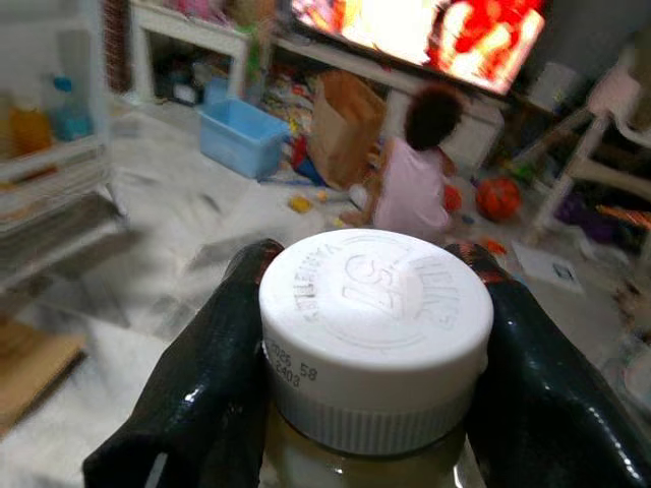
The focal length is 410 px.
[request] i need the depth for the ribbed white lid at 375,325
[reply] Approximately 2.3 inches
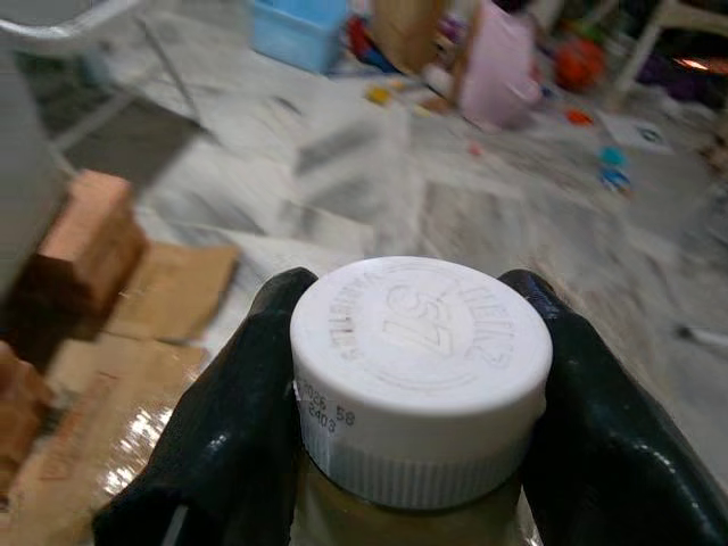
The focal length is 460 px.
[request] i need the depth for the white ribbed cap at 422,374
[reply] Approximately 2.3 inches
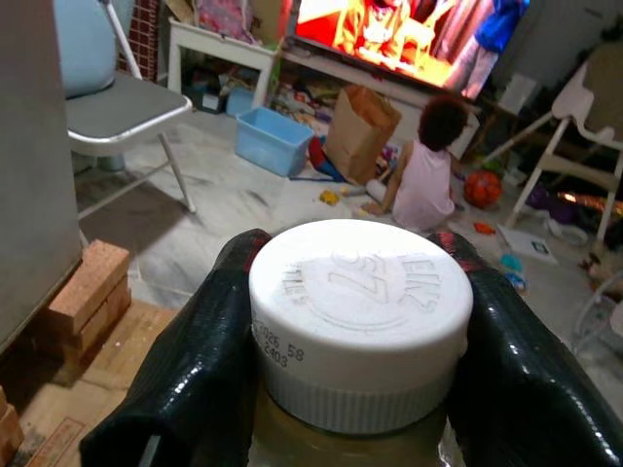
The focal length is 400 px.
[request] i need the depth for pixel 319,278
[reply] Approximately 2.6 inches
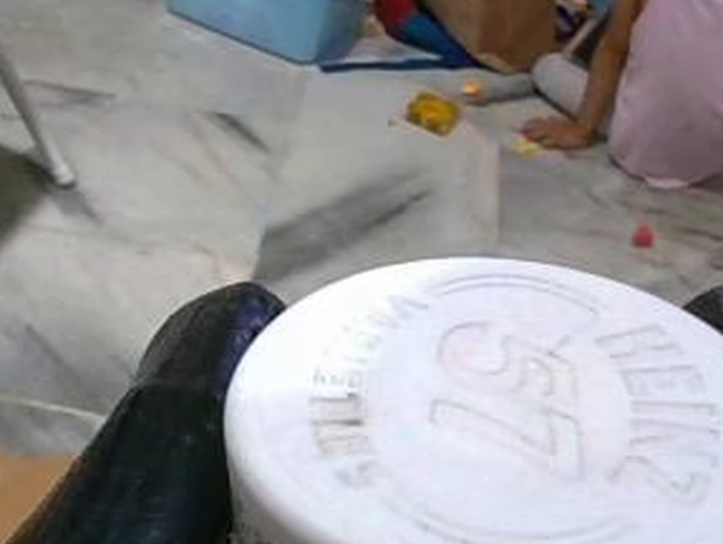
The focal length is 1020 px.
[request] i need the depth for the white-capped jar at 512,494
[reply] Approximately 2.3 inches
